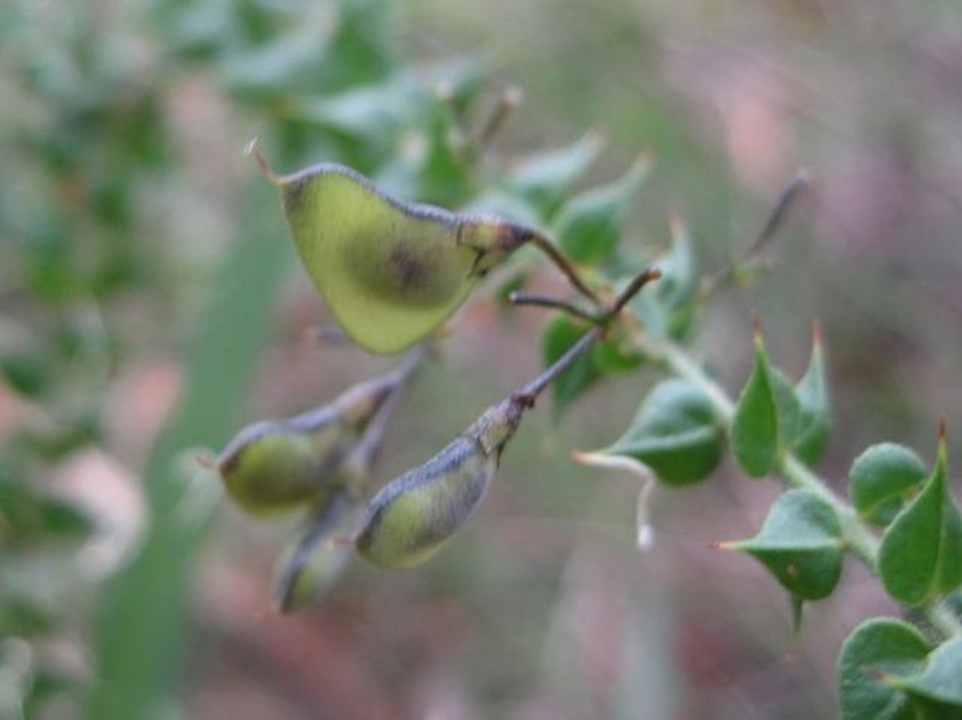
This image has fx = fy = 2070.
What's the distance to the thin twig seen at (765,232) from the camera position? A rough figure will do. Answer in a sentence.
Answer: From where the picture was taken, the thin twig seen at (765,232) is about 4 inches away.
